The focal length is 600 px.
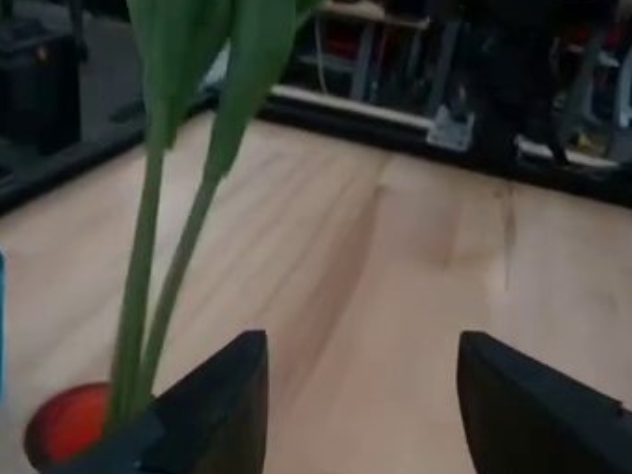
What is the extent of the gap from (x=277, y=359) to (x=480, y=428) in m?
0.284

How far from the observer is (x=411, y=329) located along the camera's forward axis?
0.417 m

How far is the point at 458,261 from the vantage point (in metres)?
0.516

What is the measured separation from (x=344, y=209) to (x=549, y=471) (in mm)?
506

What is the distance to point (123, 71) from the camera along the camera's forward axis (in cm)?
356.1

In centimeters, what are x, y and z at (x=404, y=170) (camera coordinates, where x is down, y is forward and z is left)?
(-7.6, 68.9, -10.0)

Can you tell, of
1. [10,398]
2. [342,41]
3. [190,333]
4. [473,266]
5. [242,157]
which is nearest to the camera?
[10,398]

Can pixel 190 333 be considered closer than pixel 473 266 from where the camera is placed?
Yes

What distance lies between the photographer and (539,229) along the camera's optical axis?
600 millimetres

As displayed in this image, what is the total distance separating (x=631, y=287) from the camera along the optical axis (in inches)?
20.46

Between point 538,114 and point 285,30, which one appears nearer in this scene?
point 285,30

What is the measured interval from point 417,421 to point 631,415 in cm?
28.0

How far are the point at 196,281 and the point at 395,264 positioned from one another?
0.163m

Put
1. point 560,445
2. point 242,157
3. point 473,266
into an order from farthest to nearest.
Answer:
point 242,157
point 473,266
point 560,445

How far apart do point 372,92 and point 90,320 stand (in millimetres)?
3269

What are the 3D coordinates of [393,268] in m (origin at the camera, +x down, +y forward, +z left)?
(0.026, 0.490, -0.063)

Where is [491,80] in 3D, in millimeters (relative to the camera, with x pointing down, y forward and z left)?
(-178, 691, -200)

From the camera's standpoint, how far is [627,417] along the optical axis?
0.236 feet

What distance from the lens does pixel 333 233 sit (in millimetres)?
529

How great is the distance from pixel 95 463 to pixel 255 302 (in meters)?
0.361

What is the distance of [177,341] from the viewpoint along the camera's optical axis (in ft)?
1.217

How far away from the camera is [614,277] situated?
1.737 ft
